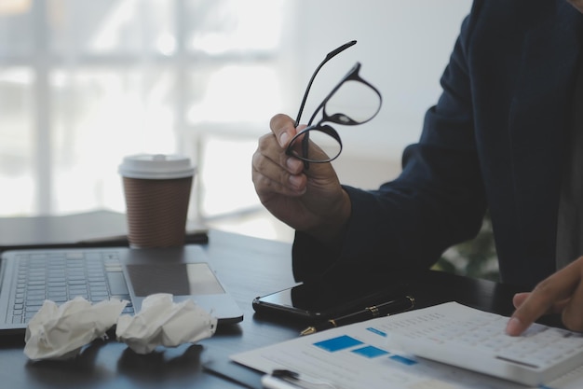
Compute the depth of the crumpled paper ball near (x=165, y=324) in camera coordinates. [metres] Maybe 1.05 m.
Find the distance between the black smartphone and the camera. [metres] I'd estimate 1.20 m.
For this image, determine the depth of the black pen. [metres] The depth is 1.15 m.
